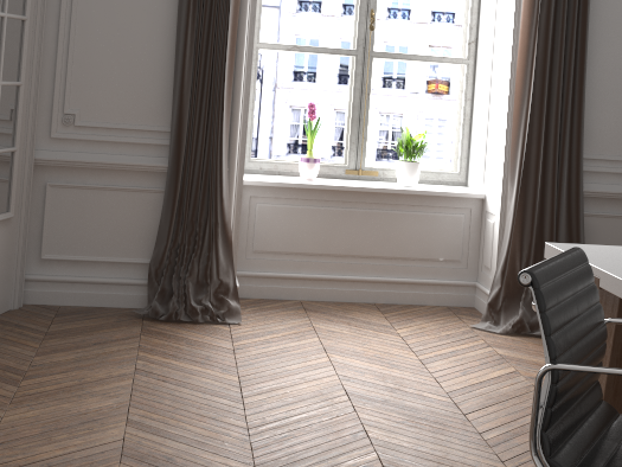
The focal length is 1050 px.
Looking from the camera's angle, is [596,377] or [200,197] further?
[200,197]

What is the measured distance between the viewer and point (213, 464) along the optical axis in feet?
12.1

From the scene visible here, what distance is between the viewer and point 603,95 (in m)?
6.01

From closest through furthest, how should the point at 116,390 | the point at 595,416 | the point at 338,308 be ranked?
the point at 595,416 → the point at 116,390 → the point at 338,308

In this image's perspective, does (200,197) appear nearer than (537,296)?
No

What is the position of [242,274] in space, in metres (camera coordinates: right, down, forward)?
(-0.40, 0.23, 6.24)

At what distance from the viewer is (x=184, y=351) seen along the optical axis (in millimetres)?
5043

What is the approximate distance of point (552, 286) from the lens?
241cm

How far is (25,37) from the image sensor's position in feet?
17.4

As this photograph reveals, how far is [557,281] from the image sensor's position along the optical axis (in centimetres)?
246

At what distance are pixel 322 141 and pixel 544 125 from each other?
375cm

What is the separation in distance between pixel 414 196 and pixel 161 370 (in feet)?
7.18

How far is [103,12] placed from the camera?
5.59 m

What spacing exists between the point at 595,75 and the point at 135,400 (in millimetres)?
3270

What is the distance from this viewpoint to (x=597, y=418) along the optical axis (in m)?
2.65

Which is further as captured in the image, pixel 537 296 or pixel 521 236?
pixel 521 236

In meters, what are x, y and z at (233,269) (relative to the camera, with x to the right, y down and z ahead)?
(-0.41, 0.19, 5.78)

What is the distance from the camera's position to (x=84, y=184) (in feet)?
18.8

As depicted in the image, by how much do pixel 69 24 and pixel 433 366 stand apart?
2607 mm

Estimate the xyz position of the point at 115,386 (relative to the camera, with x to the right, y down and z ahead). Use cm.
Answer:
(-79, 61, 444)

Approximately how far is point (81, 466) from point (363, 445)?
100 cm

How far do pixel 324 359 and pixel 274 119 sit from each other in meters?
4.57

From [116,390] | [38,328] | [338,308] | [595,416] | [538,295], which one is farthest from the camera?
[338,308]
